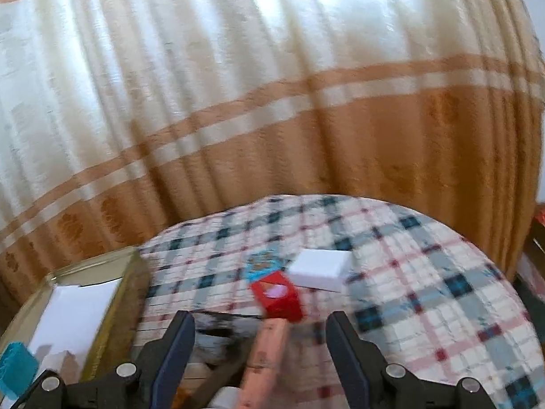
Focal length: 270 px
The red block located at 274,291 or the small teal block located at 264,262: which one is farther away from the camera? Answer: The small teal block
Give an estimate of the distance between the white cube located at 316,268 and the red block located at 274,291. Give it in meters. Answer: ~0.048 meters
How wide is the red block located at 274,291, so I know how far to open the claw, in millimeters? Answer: ~29 millimeters
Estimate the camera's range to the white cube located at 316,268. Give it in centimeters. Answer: ~24.4 centimeters
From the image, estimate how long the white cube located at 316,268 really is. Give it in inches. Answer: ~2.3 inches
